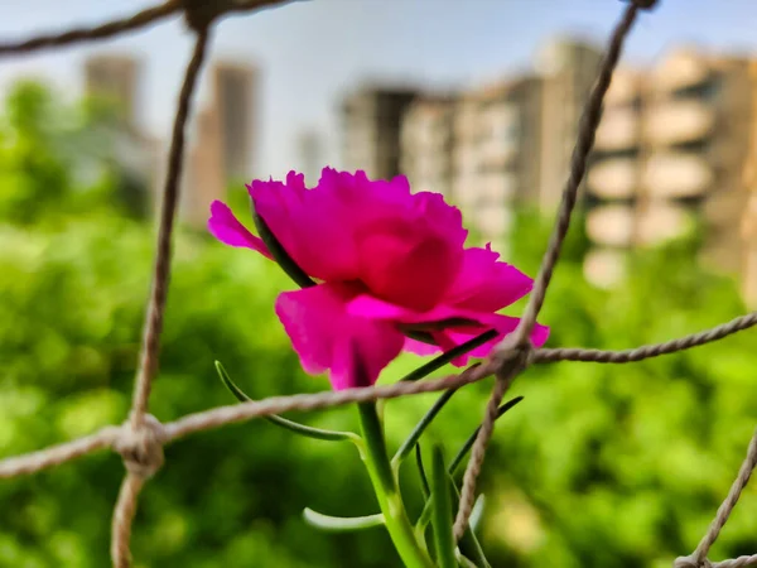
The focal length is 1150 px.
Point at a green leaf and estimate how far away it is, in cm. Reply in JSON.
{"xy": [284, 420], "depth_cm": 14.6}
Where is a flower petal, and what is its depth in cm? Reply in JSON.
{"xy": [443, 335], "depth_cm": 15.1}
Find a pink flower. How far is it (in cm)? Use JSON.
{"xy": [375, 272], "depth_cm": 14.3}
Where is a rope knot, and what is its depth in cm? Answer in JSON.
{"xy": [141, 446], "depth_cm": 13.0}
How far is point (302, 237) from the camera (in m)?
0.138
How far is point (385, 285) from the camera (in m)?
0.142
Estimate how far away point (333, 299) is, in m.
0.141
